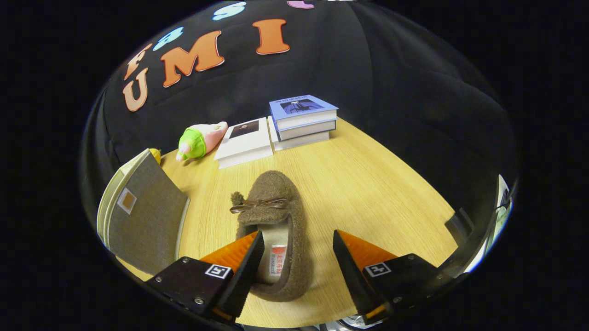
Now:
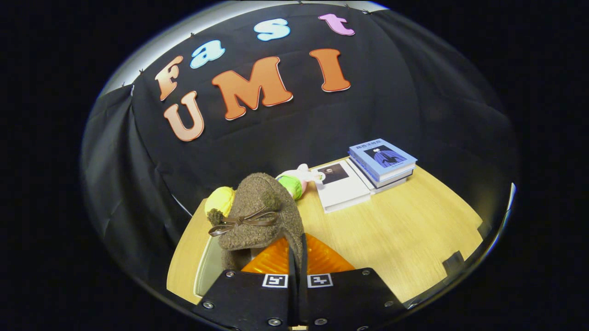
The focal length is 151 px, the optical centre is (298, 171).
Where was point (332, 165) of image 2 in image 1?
[251, 121]
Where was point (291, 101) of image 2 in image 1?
[222, 65]
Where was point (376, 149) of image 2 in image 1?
[295, 101]
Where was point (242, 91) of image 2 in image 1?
[181, 61]
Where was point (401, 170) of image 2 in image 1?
[313, 119]
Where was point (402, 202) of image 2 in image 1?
[311, 160]
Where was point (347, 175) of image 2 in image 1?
[257, 129]
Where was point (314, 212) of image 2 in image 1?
[210, 168]
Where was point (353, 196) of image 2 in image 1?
[248, 148]
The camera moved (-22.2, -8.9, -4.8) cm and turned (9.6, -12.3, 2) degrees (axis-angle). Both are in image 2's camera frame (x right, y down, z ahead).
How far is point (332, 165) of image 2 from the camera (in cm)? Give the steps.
Match in image 1: (251, 121)
Lens distortion: too large to triangulate
Estimated depth ≈ 65.5 cm
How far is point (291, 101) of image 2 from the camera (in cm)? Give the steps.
Match in image 1: (222, 65)
Lens distortion: too large to triangulate
Estimated depth ≈ 65.5 cm
